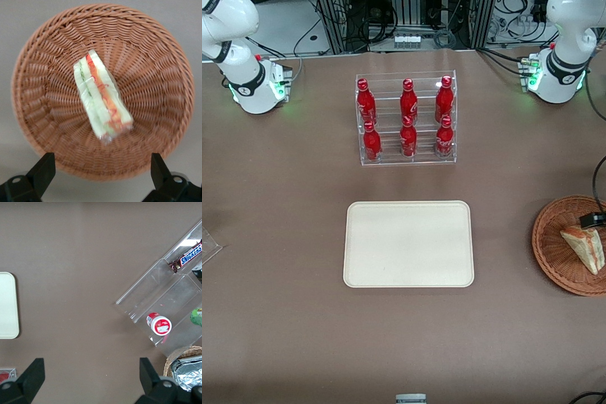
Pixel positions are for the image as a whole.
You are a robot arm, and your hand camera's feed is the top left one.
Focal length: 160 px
<question>left or right of the gripper, the basket at column 161, row 84?
A. left
B. right</question>
<answer>B</answer>
<question>Sideways and up-down adjustment to point the claw at the sandwich at column 102, row 99?
A. left by 0.6 centimetres, then down by 4.8 centimetres
B. left by 0.6 centimetres, then up by 4.8 centimetres</question>
<answer>B</answer>
<question>What's the approach distance from the fingertips to the basket at column 161, row 84?
A. 20.1 centimetres
B. 9.7 centimetres
C. 14.0 centimetres</question>
<answer>C</answer>
<question>In the direction the gripper is pointing, how far off is the sandwich at column 102, row 99?
A. 1.3 centimetres
B. 5.8 centimetres
C. 2.7 centimetres
D. 12.5 centimetres</question>
<answer>B</answer>
